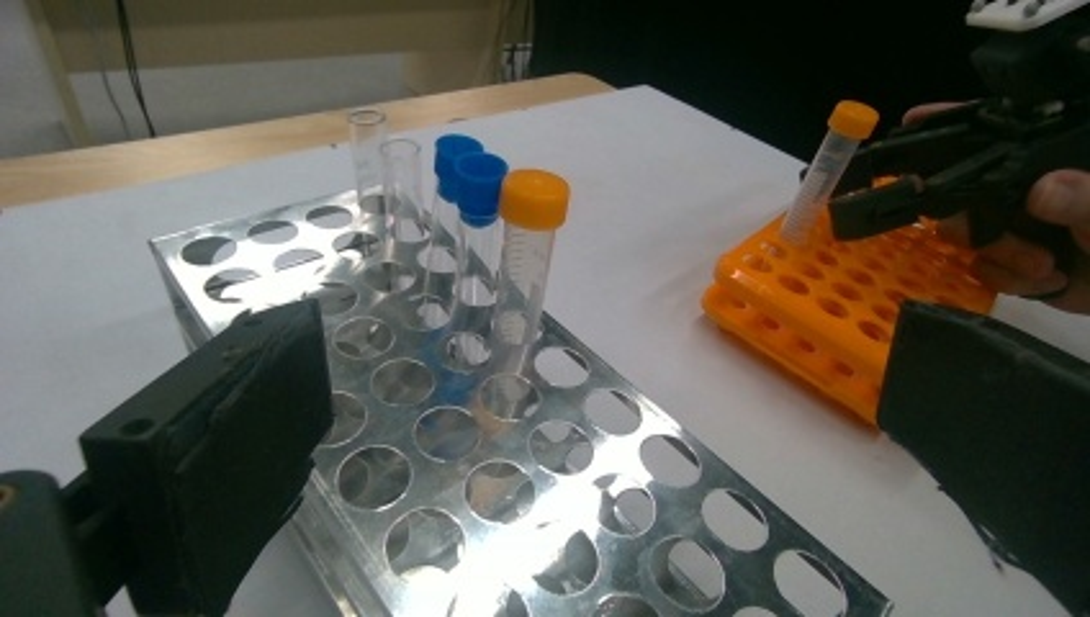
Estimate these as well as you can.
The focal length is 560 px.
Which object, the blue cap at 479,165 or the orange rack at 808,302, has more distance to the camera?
the orange rack
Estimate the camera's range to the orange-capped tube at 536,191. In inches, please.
about 6 in
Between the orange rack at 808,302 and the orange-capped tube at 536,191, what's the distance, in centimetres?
about 19 cm
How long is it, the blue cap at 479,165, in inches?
about 1 in
